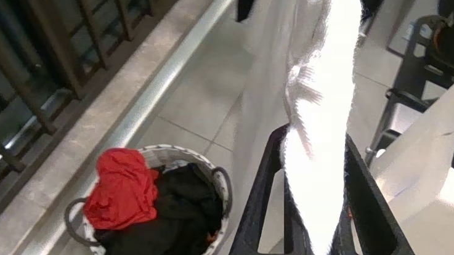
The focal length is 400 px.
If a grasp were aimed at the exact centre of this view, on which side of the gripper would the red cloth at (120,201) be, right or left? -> left
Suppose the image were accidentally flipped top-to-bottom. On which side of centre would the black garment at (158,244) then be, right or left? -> left
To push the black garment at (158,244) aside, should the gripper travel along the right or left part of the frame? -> left
